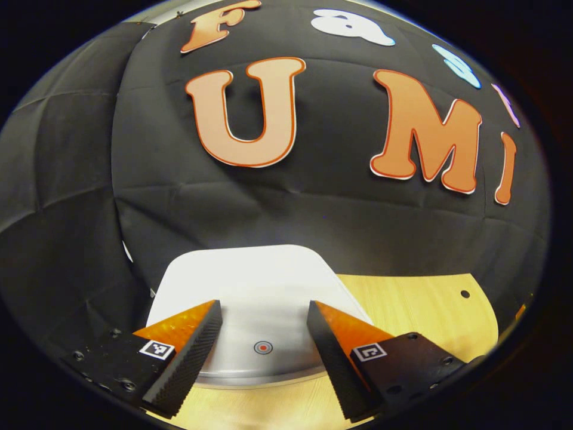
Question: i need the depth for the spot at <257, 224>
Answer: It's roughly 58.6 cm from the lens.

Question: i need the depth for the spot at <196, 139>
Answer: It's roughly 47.7 cm from the lens.

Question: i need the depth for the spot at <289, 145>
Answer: It's roughly 43.3 cm from the lens.

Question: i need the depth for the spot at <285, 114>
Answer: It's roughly 39.0 cm from the lens.

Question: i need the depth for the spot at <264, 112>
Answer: It's roughly 39.8 cm from the lens.

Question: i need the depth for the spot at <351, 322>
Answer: It's roughly 10.9 cm from the lens.

